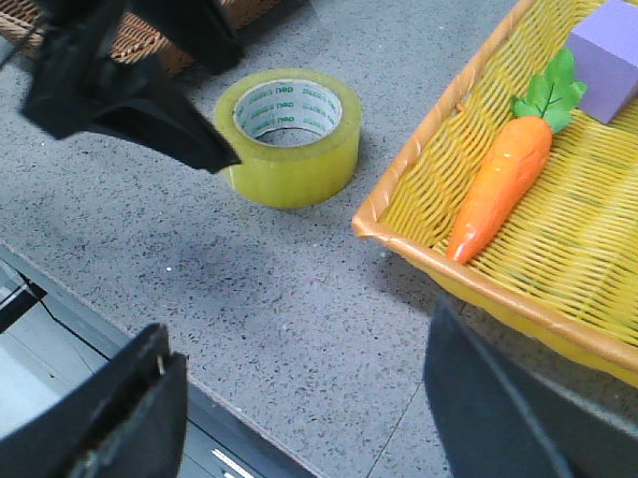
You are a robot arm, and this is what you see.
**If you traced a finger across the picture starting from its right side, would it hit the tape after the purple block near [603, 42]?**
Yes.

**Is the statement 'the purple block near [603, 42] is to the right of the gripper, as the camera sees it' false or true?**
True.

**If I draw an arrow from the gripper to the toy carrot, does it point left or right?**
Right.

**Which of the purple block near [603, 42] or the tape has the larger y coordinate if y increases upward in the image?**
The purple block.

**To drag a cursor across this photo from the tape to the toy carrot, which way would you move the mouse, left or right?**
Right.

**Suppose the planner mirrors the frame horizontally. Which side, left or right, holds the yellow basket near [555, 276]?**
Left.

